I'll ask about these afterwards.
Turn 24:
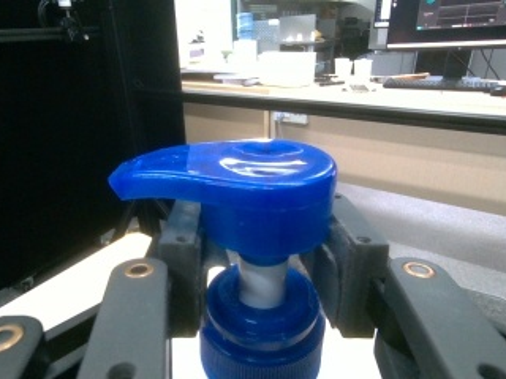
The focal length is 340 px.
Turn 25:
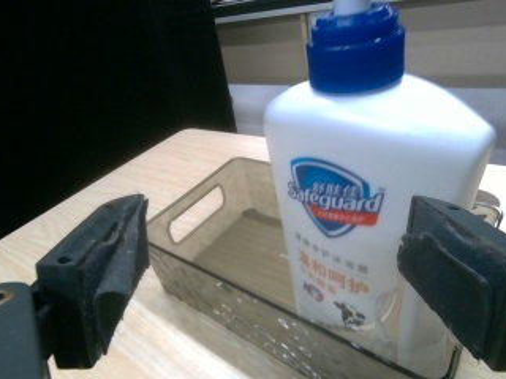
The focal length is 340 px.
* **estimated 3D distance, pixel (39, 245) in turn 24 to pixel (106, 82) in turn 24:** 0.7 m
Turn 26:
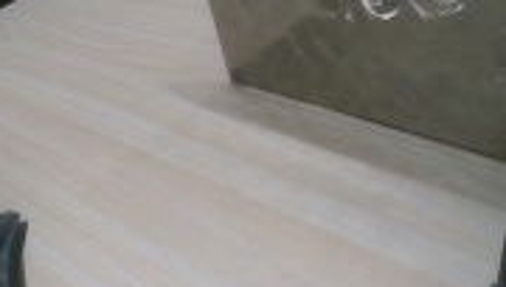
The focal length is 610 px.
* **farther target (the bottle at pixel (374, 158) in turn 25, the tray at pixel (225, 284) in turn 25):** the tray
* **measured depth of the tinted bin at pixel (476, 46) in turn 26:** 0.2 m
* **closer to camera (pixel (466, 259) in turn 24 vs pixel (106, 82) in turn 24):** pixel (106, 82) in turn 24
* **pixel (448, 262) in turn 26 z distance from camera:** 0.2 m
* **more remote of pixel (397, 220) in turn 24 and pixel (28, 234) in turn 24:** pixel (397, 220) in turn 24
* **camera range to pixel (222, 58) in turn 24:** 2.0 m
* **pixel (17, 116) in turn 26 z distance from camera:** 0.4 m
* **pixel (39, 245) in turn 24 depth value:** 1.3 m
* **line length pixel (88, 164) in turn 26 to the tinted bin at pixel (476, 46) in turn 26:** 0.2 m
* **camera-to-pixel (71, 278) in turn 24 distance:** 0.6 m
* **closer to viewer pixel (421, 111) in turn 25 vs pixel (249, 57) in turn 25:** pixel (421, 111) in turn 25
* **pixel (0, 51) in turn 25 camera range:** 1.0 m
